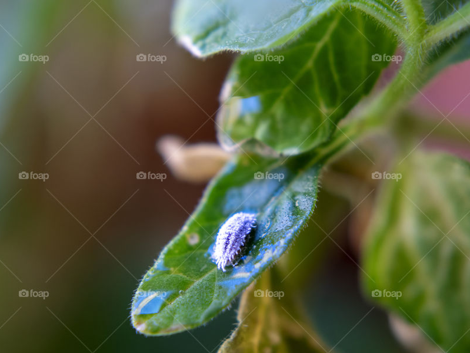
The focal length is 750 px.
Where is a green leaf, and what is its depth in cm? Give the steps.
Position in the image: (192, 249)
Edge pixels: (140, 330), (312, 154)
Apparent size = √((312 − 140)² + (330 − 154)²) = 246 px
Physical size ≈ 1.6 cm
Distance from the camera = focal length × physical size ÷ apparent size = 750 × 1.6 ÷ 246 = 4.9 cm
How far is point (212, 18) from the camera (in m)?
0.052
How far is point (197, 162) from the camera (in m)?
0.063
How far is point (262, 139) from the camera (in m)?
0.052
